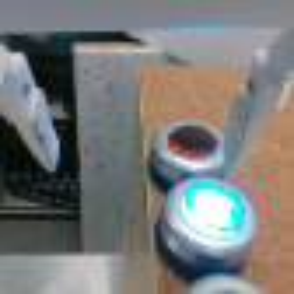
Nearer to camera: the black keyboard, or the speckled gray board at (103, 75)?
The speckled gray board
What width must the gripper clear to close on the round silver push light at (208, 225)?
6.1cm
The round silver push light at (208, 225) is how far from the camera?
24.1cm
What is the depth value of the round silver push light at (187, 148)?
30.6cm
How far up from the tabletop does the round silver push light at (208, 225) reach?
4.4cm
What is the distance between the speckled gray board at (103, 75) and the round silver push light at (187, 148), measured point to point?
93.3cm
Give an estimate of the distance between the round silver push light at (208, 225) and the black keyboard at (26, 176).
184.1cm
